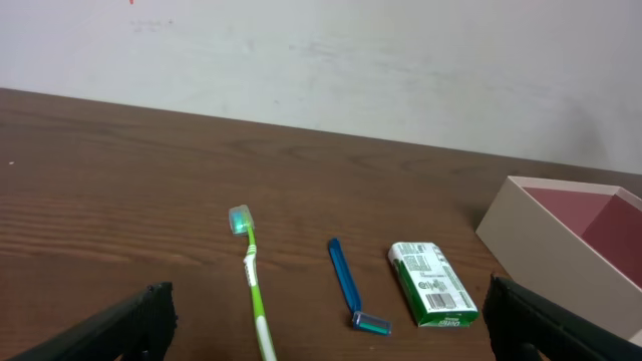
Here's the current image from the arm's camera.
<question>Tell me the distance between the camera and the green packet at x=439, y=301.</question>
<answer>11.4 inches</answer>
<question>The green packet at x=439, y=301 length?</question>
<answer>3.5 inches</answer>
